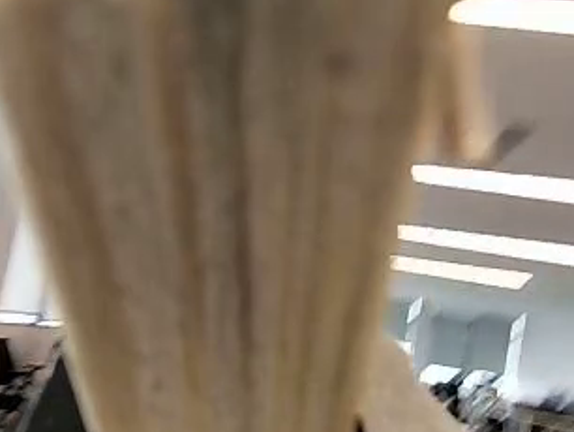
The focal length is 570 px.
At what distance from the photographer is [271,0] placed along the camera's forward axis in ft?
0.14

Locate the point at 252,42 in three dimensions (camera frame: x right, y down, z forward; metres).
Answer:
(-0.003, -0.013, 0.045)

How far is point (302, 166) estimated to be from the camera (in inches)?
1.94

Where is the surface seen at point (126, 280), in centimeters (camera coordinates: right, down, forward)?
(-1.5, 0.6, 5.1)

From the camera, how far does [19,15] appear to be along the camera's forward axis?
0.137 ft

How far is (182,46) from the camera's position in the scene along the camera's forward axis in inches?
1.75

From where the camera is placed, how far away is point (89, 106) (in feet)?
0.15

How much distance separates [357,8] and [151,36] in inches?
0.61

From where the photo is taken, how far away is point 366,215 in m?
0.05

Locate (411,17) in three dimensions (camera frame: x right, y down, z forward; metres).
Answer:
(0.009, -0.015, 0.046)

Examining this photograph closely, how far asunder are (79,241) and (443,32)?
3.4 centimetres

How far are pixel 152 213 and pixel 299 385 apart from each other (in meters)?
0.02

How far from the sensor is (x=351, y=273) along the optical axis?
0.05m

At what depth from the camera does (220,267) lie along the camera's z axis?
5.1 cm

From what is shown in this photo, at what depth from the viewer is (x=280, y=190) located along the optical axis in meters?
0.05
